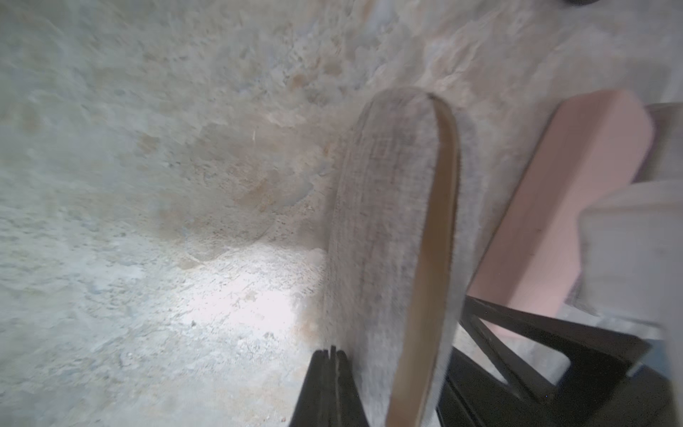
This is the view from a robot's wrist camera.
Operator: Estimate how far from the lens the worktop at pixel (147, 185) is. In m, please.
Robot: roughly 0.10 m
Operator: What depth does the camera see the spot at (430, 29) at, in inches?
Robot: roughly 5 in
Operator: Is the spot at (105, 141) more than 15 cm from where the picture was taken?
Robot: no
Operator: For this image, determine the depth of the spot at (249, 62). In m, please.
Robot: roughly 0.10 m
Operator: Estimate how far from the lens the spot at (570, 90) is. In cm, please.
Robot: roughly 16 cm
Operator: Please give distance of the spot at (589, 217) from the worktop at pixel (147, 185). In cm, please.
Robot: roughly 25 cm
